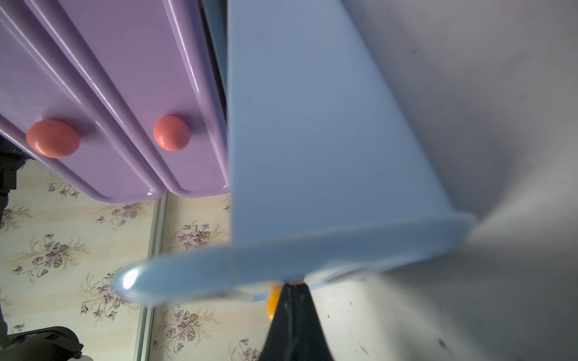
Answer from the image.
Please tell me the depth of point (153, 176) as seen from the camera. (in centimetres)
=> 19.8 centimeters.
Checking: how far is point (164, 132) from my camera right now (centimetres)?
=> 14.6 centimeters.
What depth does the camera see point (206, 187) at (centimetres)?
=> 22.0 centimeters.
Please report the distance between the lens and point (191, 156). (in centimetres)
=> 18.7 centimeters.
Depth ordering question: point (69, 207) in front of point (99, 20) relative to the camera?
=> No.
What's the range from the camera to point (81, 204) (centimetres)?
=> 63.9 centimeters.
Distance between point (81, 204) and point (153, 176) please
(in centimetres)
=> 69.3 centimeters.
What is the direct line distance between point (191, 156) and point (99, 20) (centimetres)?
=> 10.0 centimeters.
